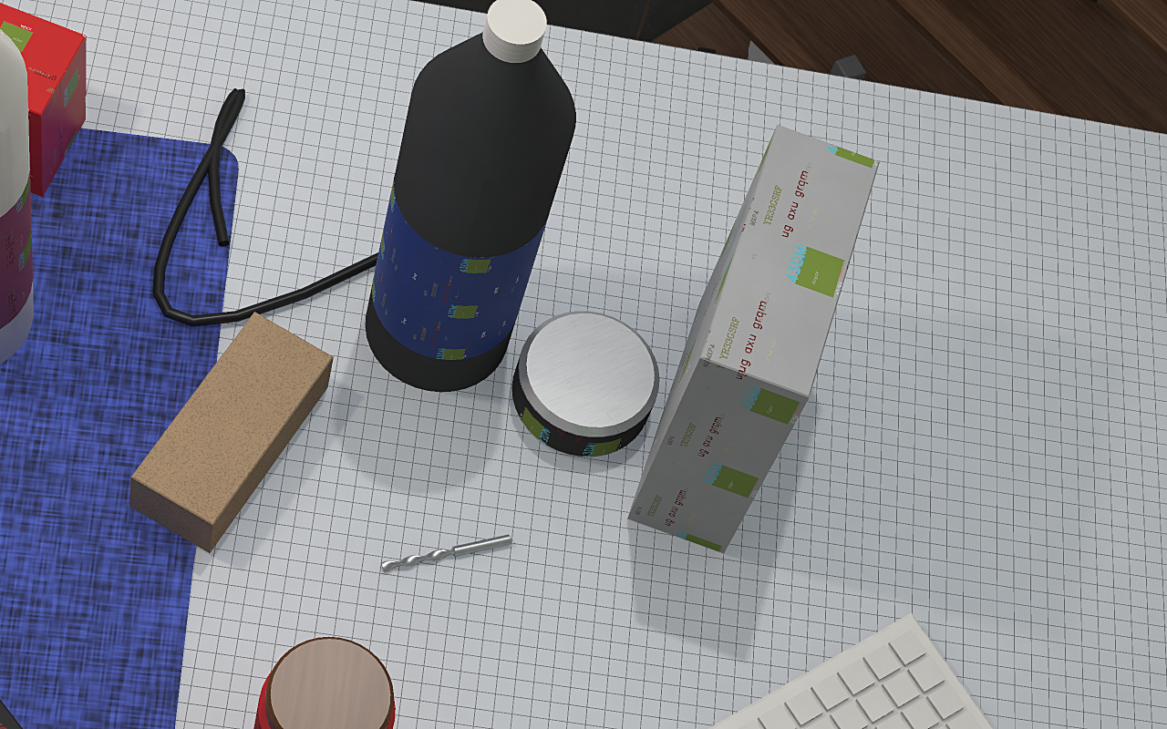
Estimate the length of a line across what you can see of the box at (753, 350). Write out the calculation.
Real size ≈ 25.2 cm
Edge pixels: (690, 541), (824, 141)
Size in pixels = √((824 − 690)² + (541 − 141)²) = 422 px
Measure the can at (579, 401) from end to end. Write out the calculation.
Real size ≈ 8.8 cm
Edge pixels: (563, 452), (608, 315)
Size in pixels = √((608 − 563)² + (452 − 315)²) = 144 px
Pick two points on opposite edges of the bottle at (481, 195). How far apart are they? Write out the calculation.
Real size ≈ 8.6 cm
Edge pixels: (393, 177), (550, 210)
Size in pixels = √((550 − 393)² + (210 − 177)²) = 160 px
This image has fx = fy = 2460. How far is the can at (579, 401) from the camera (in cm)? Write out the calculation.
Distance from the camera = focal length × real size / size in pixels = 2460 × 8.8 / 144 = 150.3 cm
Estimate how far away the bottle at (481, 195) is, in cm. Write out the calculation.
Distance from the camera = focal length × real size / size in pixels = 2460 × 8.6 / 160 = 132.2 cm
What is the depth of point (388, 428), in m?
1.452
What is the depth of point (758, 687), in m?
1.414
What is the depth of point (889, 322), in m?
1.552
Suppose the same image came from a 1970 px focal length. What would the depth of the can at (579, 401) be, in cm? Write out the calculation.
Distance from the camera = focal length × real size / size in pixels = 1970 × 8.8 / 144 = 120.4 cm
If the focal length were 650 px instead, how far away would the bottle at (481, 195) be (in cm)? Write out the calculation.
Distance from the camera = focal length × real size / size in pixels = 650 × 8.6 / 160 = 34.9 cm
